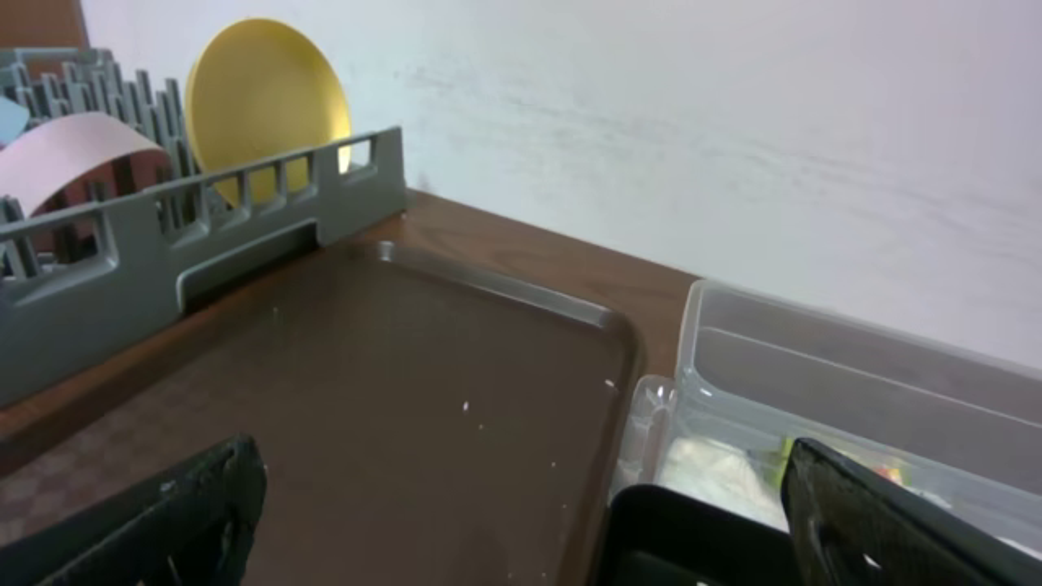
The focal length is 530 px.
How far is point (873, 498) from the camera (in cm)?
7.1
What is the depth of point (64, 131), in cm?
36.4
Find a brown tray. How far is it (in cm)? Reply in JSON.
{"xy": [420, 380], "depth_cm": 37.6}
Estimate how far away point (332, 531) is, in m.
0.267
